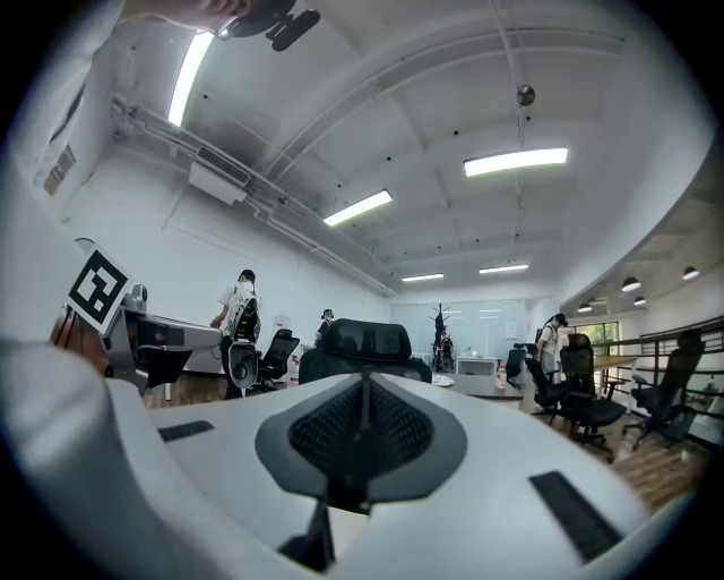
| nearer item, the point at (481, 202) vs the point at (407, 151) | point at (407, 151) |
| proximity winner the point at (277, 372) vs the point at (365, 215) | point at (277, 372) |
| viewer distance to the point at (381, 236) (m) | 4.30 |
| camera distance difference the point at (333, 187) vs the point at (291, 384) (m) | 0.48 |
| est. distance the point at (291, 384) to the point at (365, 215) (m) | 3.60 |
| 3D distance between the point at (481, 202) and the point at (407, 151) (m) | 1.76 |
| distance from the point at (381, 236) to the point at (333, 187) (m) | 1.82 |
